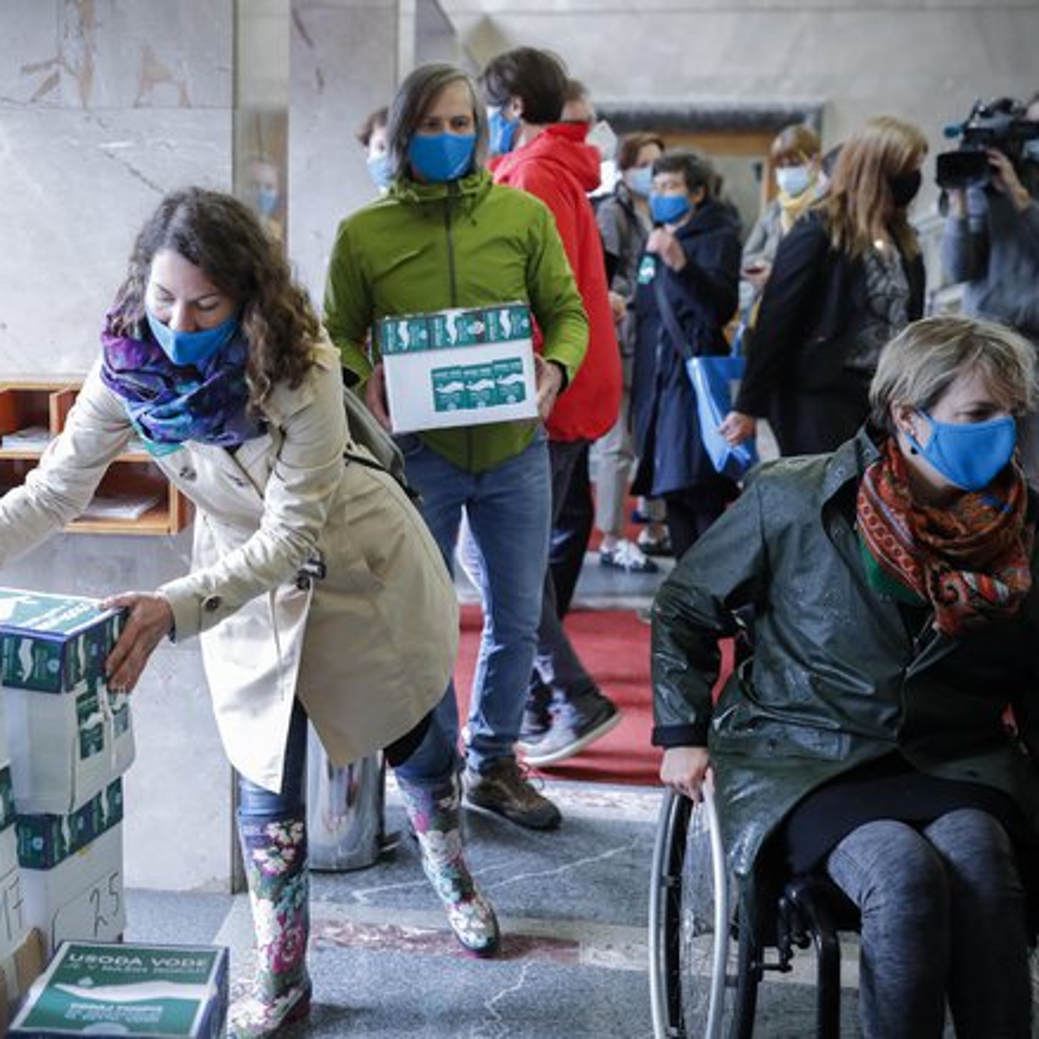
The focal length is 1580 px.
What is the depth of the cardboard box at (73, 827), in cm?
212.9
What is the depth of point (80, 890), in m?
2.23
